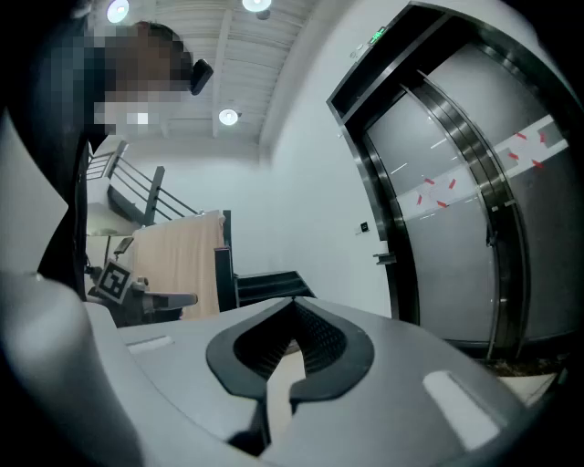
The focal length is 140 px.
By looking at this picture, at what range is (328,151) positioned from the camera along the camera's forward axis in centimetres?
176.8

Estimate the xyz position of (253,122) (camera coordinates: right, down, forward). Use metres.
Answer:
(-1.386, -3.754, 4.006)

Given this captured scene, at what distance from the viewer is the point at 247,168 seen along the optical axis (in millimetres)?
4306

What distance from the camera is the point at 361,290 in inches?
52.45

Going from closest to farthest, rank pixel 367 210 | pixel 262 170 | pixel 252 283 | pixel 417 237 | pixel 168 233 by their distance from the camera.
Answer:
1. pixel 417 237
2. pixel 367 210
3. pixel 168 233
4. pixel 252 283
5. pixel 262 170

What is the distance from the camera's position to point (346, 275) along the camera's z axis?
5.107ft

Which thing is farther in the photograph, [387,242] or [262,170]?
[262,170]

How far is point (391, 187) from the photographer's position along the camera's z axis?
3.801 ft

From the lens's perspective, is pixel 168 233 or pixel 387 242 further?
pixel 168 233

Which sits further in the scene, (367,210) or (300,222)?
(300,222)

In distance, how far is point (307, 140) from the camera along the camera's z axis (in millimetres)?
2252

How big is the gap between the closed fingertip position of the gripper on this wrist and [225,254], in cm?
138.9

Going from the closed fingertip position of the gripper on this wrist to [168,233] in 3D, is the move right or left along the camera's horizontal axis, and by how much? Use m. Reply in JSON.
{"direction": "left", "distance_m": 1.695}

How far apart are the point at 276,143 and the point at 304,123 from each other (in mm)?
1740

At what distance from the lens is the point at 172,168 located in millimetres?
3402

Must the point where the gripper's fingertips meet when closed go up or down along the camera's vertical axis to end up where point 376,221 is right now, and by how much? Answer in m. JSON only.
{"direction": "up", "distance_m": 0.134}

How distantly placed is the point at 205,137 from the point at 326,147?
4.857 m

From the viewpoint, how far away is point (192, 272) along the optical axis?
4.562 ft

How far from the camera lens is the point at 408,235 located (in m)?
1.037

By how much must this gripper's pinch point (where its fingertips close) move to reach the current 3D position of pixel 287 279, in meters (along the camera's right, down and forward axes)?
(-0.094, 0.938, 2.563)

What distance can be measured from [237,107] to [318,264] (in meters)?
5.071

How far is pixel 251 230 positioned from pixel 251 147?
3.196 meters

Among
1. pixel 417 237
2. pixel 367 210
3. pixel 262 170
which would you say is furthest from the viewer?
pixel 262 170

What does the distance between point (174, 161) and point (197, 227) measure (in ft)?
13.220

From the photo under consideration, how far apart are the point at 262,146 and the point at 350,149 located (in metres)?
4.380

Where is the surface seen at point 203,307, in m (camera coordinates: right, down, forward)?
(-1.019, 0.892, 1.298)

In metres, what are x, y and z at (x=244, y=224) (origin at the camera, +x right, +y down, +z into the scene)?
(-1.408, -0.152, 3.849)
